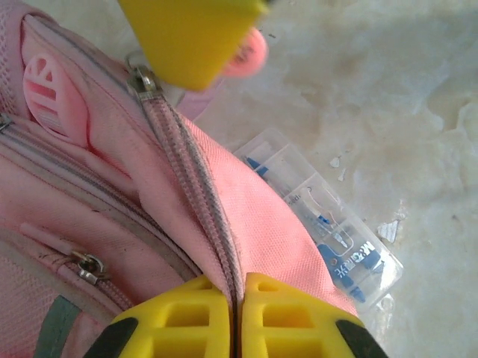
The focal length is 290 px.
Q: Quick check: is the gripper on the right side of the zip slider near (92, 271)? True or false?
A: True
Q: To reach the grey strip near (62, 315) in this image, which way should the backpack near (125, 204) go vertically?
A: Down
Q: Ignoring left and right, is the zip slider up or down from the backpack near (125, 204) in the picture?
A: Down
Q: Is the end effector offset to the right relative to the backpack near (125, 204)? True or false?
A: True
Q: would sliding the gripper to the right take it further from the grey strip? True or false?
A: True
